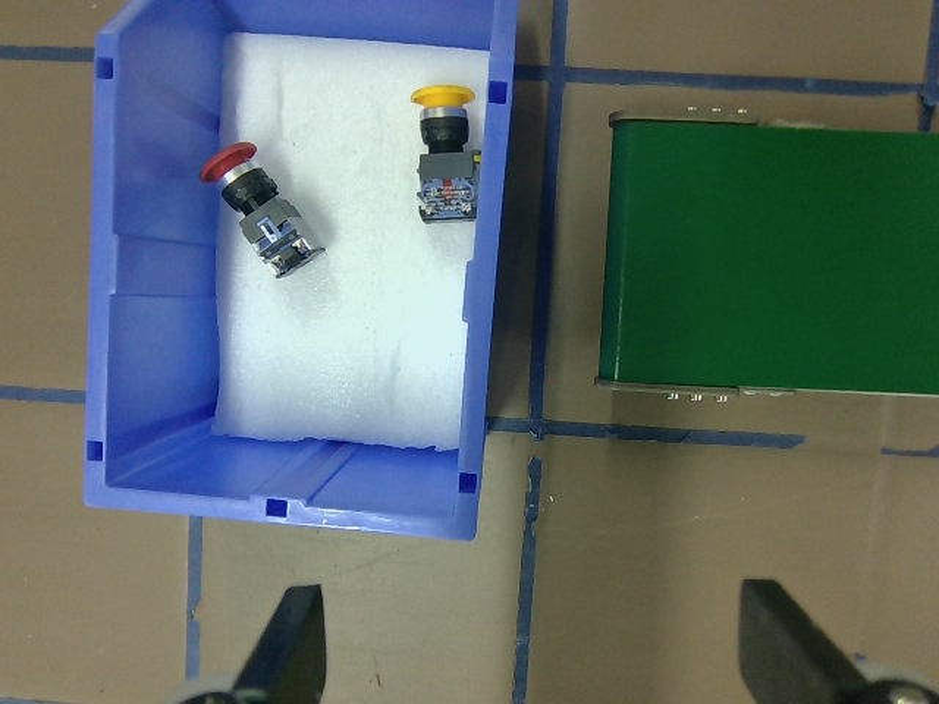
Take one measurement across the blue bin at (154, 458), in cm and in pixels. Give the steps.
Physical size ≈ 20.0 cm
Opposite edges: (91, 246), (495, 270)
Apparent size = √((495 - 91)² + (270 - 246)²) = 405 px
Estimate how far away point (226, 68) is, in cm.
43.0
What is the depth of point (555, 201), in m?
0.456
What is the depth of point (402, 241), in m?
0.435
